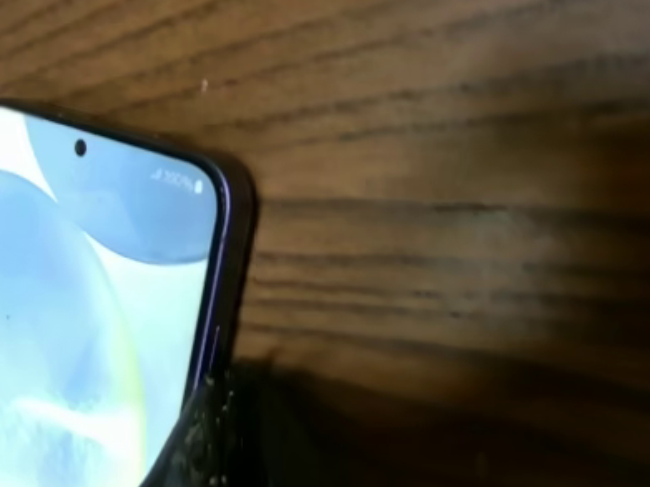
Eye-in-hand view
From the end effector's own viewpoint, up or down to point at the phone at (110,233)? -> up
Can you tell how far the phone at (110,233) is from the camera in millimeters? Number only. -> 100
What's the left-right separation from the fingertips to the phone at (110,233) in millimeters? -> left 26
